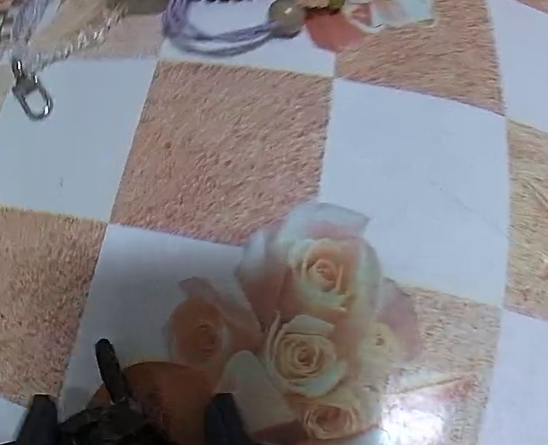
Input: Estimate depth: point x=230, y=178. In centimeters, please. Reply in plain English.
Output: The estimated depth of point x=230, y=178 from the camera is 14.8 cm.
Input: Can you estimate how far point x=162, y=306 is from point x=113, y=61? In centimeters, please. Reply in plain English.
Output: Point x=113, y=61 and point x=162, y=306 sit about 9.9 cm from each other.
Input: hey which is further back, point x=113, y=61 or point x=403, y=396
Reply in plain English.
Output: Between point x=113, y=61 and point x=403, y=396, the greater distance from the camera belongs to point x=113, y=61.
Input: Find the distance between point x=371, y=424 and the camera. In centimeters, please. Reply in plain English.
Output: Judging by eye, point x=371, y=424 is 12.2 cm from the camera.
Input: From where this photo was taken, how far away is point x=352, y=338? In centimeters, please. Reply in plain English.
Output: Along the camera's viewing axis, point x=352, y=338 is 13.0 cm out.
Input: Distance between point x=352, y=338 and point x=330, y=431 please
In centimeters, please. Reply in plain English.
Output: Measured point to point, point x=352, y=338 and point x=330, y=431 are 2.7 cm apart.
